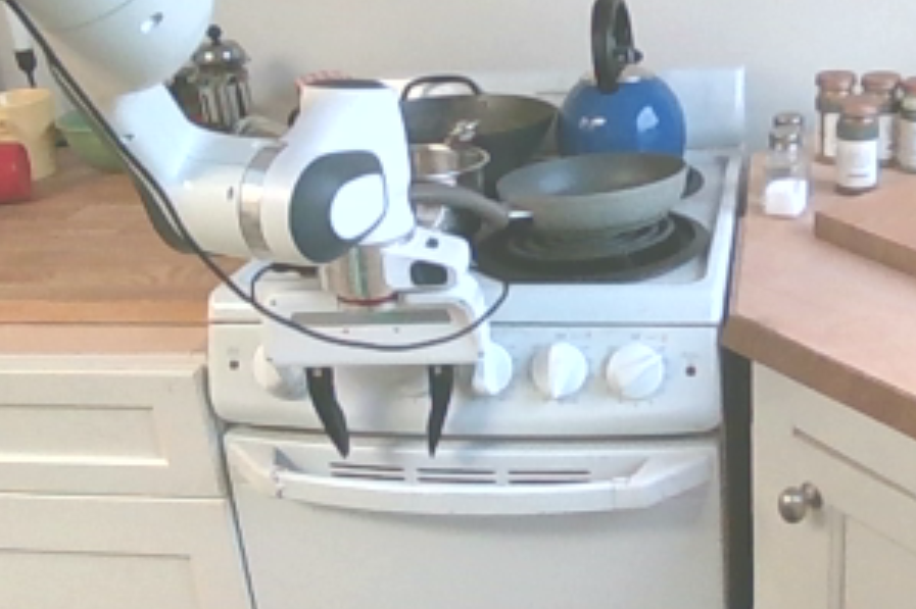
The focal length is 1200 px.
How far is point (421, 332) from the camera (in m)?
1.048
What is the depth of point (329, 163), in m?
0.899
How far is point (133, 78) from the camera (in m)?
0.743
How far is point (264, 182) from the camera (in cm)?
89.3
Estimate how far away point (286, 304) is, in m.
1.046
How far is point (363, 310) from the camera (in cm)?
104.6
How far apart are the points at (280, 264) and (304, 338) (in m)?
0.068
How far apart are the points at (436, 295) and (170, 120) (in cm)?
26.0
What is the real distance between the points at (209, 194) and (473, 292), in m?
0.239
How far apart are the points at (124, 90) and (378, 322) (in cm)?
34.7
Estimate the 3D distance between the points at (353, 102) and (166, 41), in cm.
23.5
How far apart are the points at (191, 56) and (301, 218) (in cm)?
17.0
